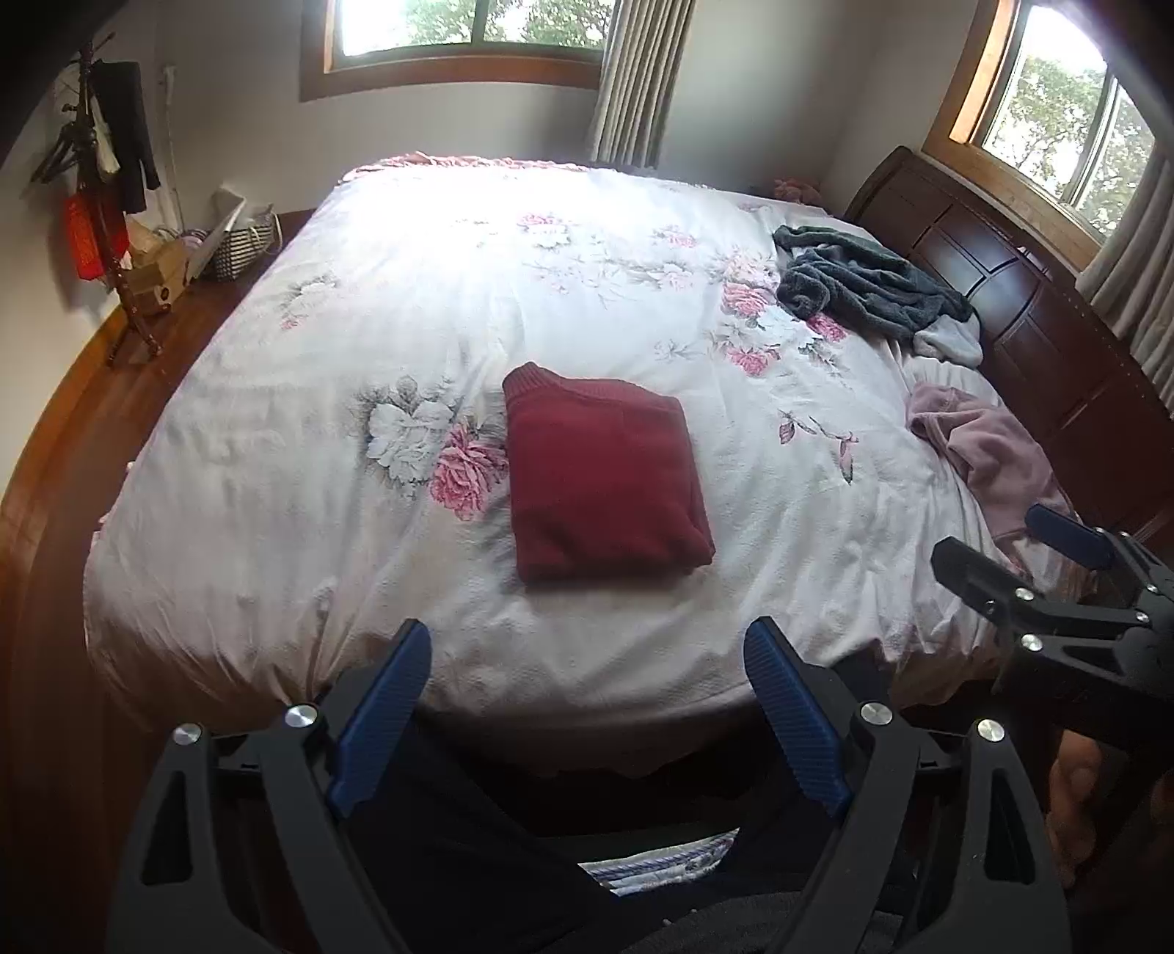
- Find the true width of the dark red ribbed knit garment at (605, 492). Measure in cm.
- 22.9 cm
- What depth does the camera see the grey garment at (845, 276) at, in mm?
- 910 mm
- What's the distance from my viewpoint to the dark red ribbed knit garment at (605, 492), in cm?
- 50.8 cm
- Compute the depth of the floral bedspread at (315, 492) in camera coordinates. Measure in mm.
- 472 mm
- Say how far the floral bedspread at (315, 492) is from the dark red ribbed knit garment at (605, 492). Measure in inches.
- 13.8 in
